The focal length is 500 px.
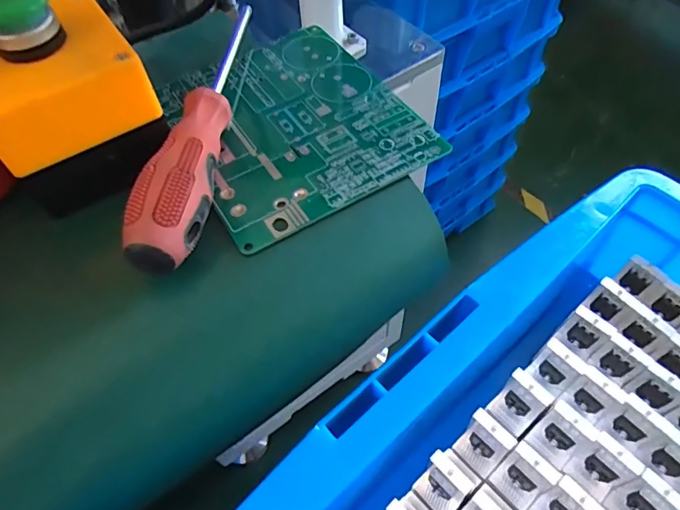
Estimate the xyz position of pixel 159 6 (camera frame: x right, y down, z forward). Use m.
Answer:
(-0.142, -0.196, 0.395)

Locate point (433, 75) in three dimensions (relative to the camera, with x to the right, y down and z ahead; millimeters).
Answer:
(94, -179, 500)

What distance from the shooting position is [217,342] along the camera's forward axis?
0.741ft

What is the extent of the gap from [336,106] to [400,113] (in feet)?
0.120

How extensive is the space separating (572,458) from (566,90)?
6.022 ft

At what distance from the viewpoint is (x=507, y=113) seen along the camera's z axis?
1.048 metres

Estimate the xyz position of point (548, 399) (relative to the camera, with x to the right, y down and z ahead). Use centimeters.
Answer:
(11.9, 8.3, 28.6)

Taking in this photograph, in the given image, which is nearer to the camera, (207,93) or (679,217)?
(207,93)

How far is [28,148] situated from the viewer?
214 mm

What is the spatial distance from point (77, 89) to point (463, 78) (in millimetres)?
746

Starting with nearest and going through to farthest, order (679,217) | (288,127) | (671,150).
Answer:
(288,127), (679,217), (671,150)

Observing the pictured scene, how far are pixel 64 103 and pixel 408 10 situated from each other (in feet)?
1.872

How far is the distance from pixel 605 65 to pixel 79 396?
191.3 cm

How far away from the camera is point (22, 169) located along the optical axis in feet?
0.728

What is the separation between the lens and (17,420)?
20.9 centimetres

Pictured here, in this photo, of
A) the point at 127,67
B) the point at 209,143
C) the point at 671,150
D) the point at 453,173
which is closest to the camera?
the point at 127,67

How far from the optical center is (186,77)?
0.310 meters

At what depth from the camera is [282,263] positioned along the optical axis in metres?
0.231

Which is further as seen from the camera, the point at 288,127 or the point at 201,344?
the point at 288,127

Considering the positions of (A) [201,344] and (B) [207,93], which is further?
(B) [207,93]

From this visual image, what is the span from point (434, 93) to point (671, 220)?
27.0cm

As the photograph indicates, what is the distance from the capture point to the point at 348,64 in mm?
308

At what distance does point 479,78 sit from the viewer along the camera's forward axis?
0.878 meters
